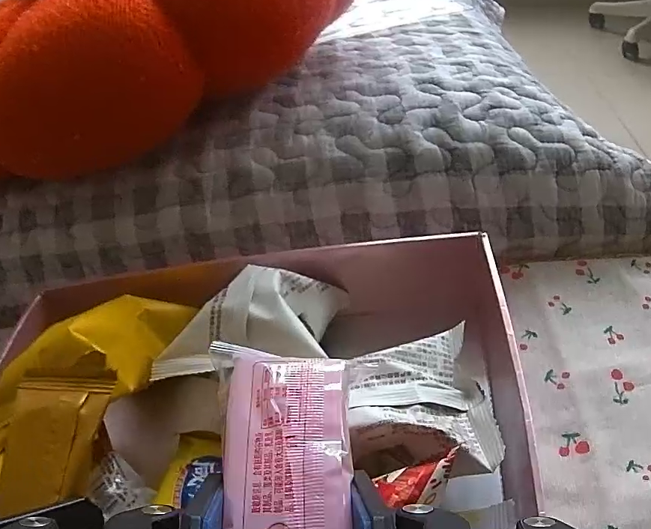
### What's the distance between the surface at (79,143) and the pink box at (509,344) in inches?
10 in

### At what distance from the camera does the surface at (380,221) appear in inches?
12 in

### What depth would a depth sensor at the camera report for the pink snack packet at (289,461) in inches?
5 in

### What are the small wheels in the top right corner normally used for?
Rolling furniture around

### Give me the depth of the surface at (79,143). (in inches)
12 in

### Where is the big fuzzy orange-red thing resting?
It is on top of the grey checked quilted fabric.

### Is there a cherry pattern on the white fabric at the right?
Yes, there is.

